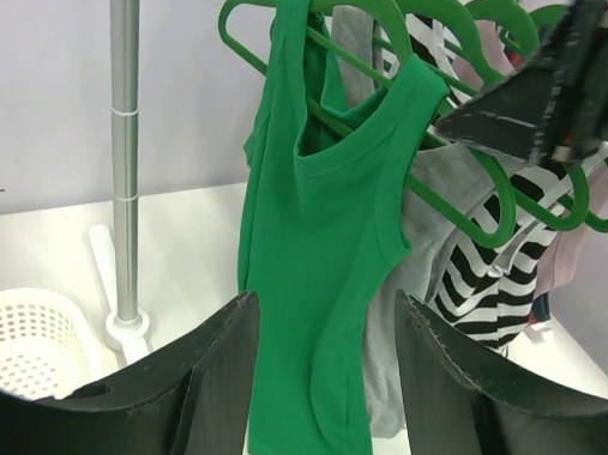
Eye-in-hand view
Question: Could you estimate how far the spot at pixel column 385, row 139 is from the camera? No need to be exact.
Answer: Roughly 41 centimetres from the viewpoint.

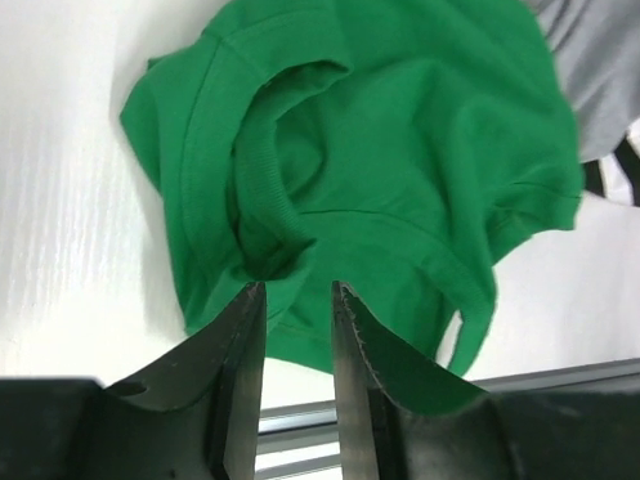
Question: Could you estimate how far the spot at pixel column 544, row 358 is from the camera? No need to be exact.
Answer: Roughly 46 centimetres from the viewpoint.

